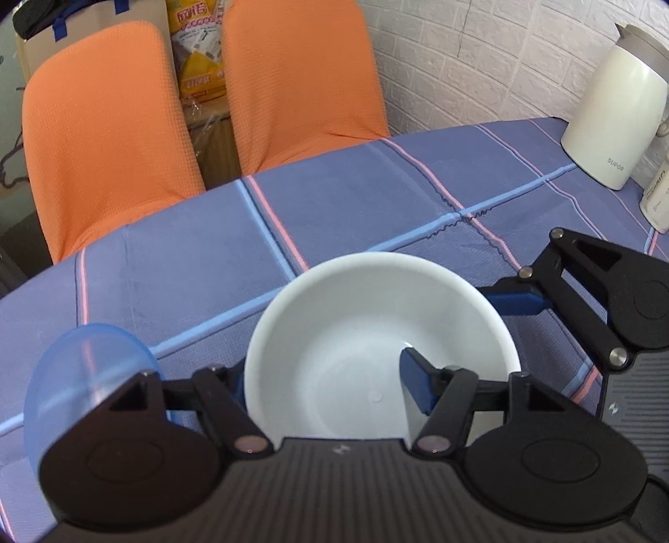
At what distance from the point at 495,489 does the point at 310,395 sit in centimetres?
10.9

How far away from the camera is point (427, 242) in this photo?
215 millimetres

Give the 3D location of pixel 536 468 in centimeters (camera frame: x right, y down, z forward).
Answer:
(3.9, 3.9, 4.6)

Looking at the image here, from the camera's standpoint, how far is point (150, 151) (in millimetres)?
452

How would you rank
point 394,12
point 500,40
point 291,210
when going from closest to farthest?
point 291,210, point 500,40, point 394,12

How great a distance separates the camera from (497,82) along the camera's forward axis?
20.05 inches

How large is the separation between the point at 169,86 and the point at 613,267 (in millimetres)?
627

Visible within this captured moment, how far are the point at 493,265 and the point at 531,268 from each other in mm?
65

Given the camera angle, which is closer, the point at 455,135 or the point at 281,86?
the point at 455,135

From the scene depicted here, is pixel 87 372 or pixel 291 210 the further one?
pixel 291 210

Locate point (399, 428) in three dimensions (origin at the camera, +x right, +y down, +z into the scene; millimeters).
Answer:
(26, 72, 135)

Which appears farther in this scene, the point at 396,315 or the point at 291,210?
the point at 291,210

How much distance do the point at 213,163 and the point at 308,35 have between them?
1.432ft

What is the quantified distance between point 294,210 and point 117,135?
0.47 metres

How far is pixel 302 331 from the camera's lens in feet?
0.44

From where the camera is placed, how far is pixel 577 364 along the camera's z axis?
167 millimetres

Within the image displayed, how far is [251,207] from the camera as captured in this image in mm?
219

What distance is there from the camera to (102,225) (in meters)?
0.48

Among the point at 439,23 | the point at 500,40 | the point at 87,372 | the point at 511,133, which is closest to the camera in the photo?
the point at 87,372

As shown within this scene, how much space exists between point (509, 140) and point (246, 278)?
1.176 feet

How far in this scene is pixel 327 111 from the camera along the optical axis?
636 mm

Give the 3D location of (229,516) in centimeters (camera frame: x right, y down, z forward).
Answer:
(-2.0, 4.0, 3.8)

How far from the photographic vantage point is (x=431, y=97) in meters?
0.69
